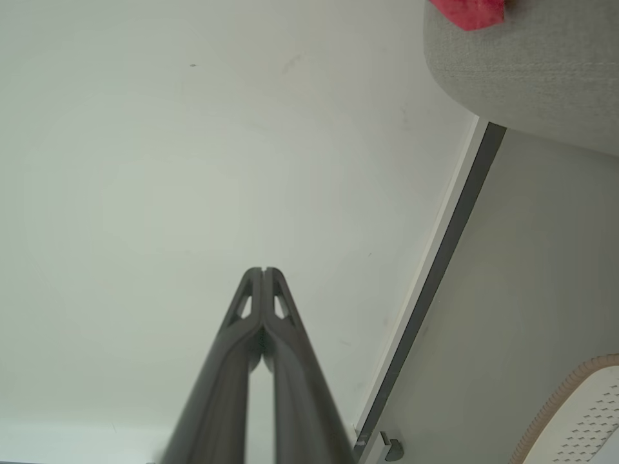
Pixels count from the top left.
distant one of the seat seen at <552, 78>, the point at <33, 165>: The point at <33, 165>.
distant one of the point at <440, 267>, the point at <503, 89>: The point at <440, 267>.
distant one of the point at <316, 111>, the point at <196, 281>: The point at <196, 281>.
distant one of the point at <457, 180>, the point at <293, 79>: The point at <457, 180>.
